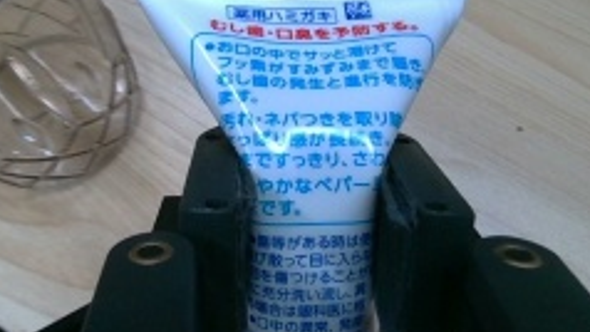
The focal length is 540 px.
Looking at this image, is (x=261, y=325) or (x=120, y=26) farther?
(x=120, y=26)

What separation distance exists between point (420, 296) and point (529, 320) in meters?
0.019

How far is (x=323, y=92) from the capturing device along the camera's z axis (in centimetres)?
9.0

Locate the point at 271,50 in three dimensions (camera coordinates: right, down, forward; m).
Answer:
(-0.004, -0.020, 0.091)

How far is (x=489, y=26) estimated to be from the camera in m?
0.223

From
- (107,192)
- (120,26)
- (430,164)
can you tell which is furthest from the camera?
(120,26)

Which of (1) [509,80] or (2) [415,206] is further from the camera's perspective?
(1) [509,80]

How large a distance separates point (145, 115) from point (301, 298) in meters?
0.142

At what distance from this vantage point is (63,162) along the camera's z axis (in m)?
0.182

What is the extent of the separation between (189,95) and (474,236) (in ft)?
0.506

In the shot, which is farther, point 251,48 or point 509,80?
point 509,80

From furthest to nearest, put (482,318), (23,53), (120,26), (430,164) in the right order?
(120,26) > (23,53) > (430,164) > (482,318)

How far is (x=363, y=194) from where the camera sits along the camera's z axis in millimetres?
88

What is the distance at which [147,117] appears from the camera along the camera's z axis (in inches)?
8.19

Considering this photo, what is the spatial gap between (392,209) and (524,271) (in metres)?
0.020

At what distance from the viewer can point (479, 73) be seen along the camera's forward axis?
21.6 centimetres

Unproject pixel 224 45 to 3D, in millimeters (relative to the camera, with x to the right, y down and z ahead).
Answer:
(-12, -21, 91)

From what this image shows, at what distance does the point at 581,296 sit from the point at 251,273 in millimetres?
46

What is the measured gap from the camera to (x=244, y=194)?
8.3cm

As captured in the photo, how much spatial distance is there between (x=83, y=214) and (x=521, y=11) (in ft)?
0.630

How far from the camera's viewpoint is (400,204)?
84 millimetres

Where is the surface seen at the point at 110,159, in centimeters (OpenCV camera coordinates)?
(-7.0, -0.2, 20.0)

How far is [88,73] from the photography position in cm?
15.8
